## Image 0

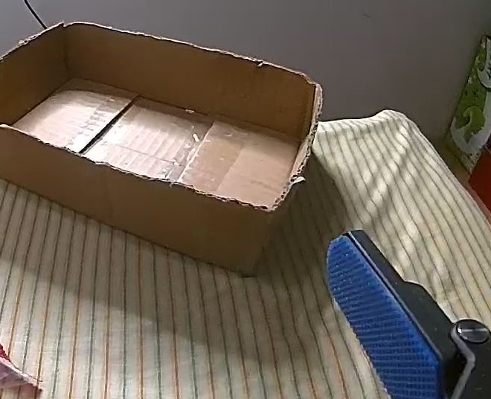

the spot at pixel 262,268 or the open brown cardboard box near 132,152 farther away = open brown cardboard box near 132,152
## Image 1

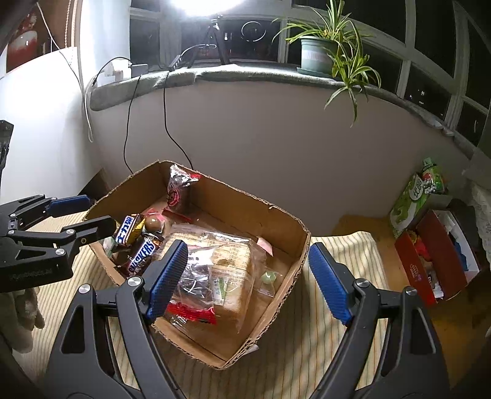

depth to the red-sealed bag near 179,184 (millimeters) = 242
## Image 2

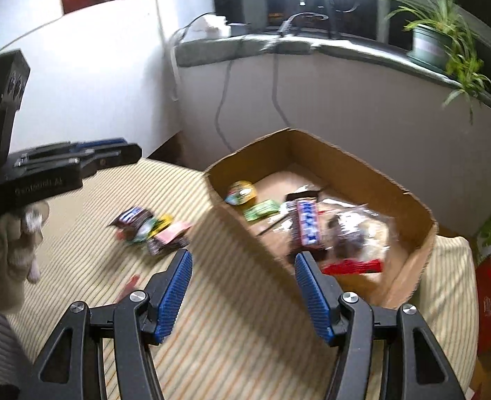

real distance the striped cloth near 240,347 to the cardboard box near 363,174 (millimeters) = 247
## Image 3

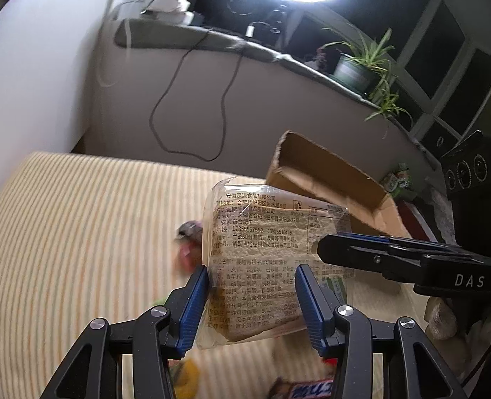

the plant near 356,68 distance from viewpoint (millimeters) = 544
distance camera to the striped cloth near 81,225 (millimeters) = 179
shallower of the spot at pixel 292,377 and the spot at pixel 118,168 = spot at pixel 292,377
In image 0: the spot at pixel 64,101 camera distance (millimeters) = 391
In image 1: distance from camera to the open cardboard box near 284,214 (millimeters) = 205
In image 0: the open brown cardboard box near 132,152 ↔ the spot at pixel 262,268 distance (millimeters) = 143
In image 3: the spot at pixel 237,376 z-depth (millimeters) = 137
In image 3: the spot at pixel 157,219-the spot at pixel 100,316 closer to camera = spot at pixel 100,316
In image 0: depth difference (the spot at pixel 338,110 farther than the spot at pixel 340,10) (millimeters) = 132
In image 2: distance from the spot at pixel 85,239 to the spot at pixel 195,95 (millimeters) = 522
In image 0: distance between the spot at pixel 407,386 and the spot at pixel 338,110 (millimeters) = 757
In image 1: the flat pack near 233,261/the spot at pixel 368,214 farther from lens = spot at pixel 368,214
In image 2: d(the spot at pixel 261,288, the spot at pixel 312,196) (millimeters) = 113
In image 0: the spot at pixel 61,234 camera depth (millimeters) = 292
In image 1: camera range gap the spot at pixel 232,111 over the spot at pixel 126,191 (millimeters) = 194
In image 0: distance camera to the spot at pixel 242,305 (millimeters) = 277
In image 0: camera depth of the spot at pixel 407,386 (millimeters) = 81
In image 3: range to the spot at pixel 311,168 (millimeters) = 415
